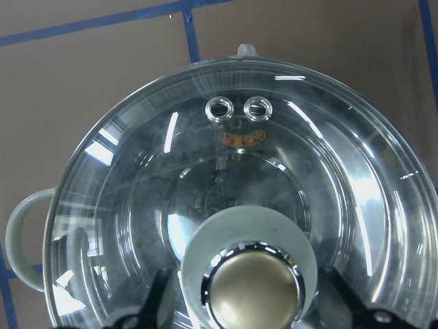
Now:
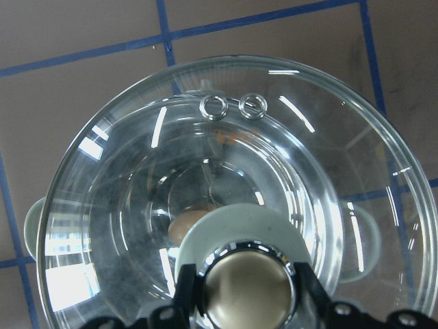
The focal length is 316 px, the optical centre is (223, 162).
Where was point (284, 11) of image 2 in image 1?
out of view
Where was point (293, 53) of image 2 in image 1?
[336, 25]
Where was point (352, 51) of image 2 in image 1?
[406, 25]
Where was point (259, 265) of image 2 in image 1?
moved
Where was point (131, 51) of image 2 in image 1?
[142, 20]
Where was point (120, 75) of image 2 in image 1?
[129, 49]
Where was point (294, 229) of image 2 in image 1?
moved
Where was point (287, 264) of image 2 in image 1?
moved
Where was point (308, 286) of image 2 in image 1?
on the gripper
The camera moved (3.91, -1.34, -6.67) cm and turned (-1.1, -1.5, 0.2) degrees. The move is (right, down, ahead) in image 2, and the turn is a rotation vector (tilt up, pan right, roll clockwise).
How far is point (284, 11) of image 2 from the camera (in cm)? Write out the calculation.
Same point in image 1: out of view, so can't triangulate
Depth by eye ≈ 38.1 cm
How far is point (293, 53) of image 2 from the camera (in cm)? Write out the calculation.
Same point in image 1: (336, 25)
Lens distortion: small
Corrected for the turn = (336, 25) rotated by (1.1, 1.5, -0.2) degrees = (346, 16)
Disparity in x = 346 - 293 = 53 px
Pixels from centre = 346 - 223 = 123 px
Depth = (focal length · move right - pixels from centre · move ahead) / disparity = (316 · 3.91 - 123 · (-6.67)) / 53 = (1235.56 - (-820.41)) / 53 = 2055.97 / 53 = 38.8 cm
